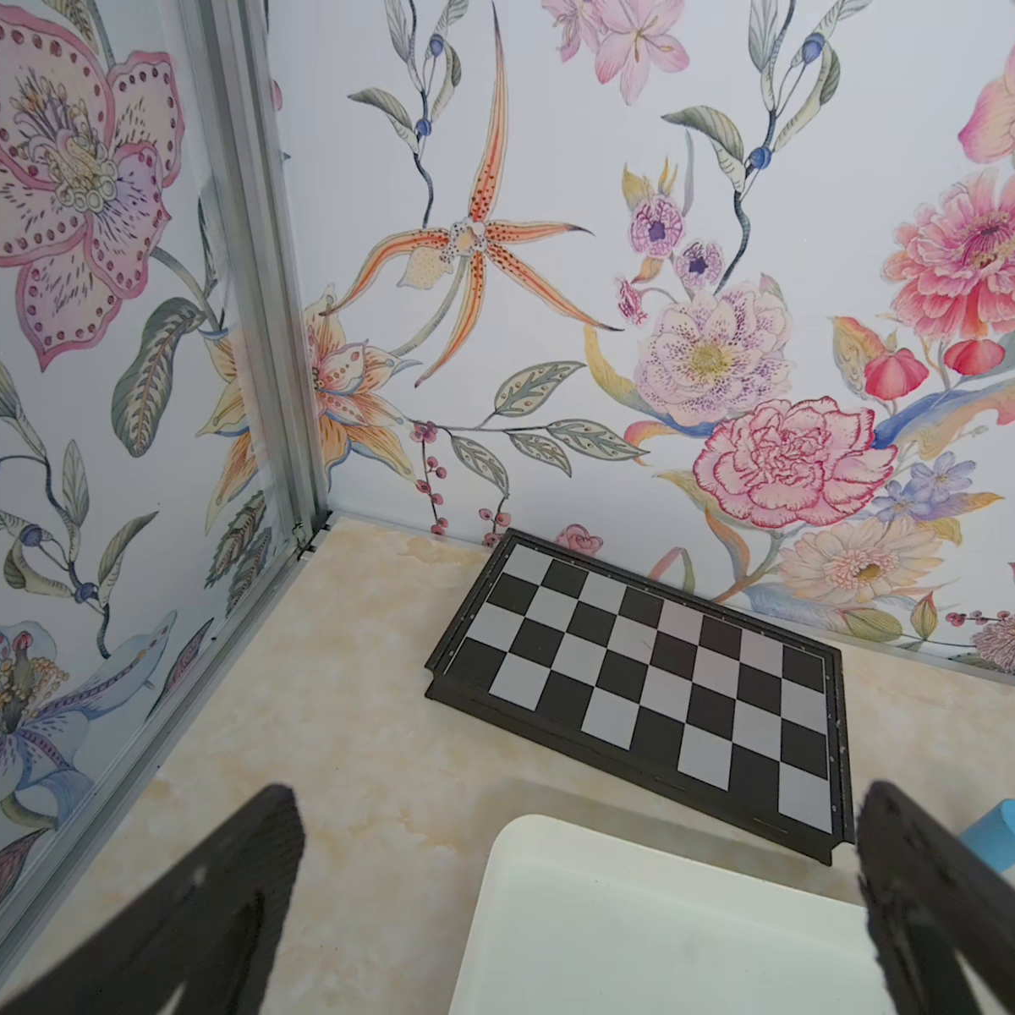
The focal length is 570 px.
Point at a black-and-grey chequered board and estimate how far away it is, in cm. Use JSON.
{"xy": [694, 699], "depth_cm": 43.6}
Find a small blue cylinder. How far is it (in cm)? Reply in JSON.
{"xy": [1004, 836], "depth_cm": 38.6}
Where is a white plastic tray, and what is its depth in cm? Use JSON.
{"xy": [609, 924], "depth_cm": 34.7}
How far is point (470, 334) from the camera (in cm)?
46.2
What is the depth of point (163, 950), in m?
0.065
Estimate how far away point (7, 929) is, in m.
0.337
